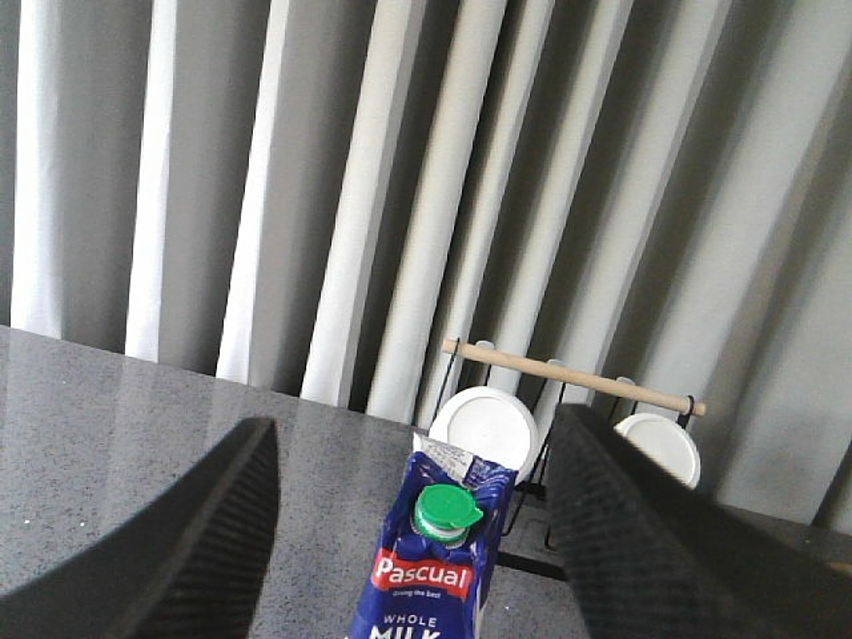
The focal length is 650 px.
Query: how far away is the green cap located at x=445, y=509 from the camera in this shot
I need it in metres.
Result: Approximately 0.344 metres.
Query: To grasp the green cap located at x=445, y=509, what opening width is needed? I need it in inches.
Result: 1.3 inches wide.
